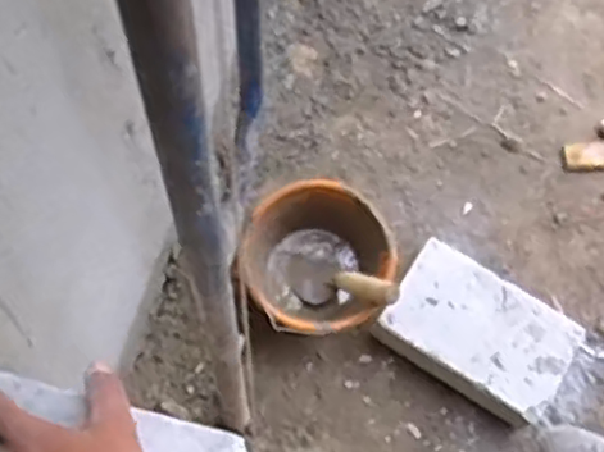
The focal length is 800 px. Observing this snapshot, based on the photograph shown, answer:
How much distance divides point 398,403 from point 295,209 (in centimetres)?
39.0

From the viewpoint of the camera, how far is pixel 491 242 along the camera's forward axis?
1.518 metres

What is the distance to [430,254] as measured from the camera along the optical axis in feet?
4.631

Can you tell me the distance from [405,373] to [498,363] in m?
0.166

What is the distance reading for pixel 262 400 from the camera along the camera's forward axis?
1358 millimetres

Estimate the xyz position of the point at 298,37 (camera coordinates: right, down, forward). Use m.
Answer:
(-0.008, -0.381, 1.647)

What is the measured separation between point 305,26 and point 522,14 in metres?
0.479

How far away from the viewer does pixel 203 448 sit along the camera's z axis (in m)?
0.524

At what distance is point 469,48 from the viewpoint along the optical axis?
1686 millimetres

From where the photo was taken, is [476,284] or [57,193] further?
[476,284]

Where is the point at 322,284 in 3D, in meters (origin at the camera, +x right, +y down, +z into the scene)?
(0.036, 0.103, 1.390)

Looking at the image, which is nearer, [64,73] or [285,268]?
[64,73]

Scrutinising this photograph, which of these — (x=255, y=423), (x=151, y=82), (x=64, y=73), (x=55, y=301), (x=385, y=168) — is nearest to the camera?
(x=151, y=82)

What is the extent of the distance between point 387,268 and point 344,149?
1.111 ft

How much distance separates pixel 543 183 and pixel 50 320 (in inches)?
40.69

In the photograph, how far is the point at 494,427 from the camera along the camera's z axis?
1.376m

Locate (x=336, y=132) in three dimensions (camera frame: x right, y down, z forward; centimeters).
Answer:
(6.8, -18.3, 158.4)

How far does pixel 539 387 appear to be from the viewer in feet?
4.364

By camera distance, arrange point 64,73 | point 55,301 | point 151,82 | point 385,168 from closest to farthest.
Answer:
point 151,82
point 64,73
point 55,301
point 385,168

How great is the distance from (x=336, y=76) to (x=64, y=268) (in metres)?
0.878

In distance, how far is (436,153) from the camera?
1.585m

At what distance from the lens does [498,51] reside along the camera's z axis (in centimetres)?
168.0

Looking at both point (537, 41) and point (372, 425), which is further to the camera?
point (537, 41)
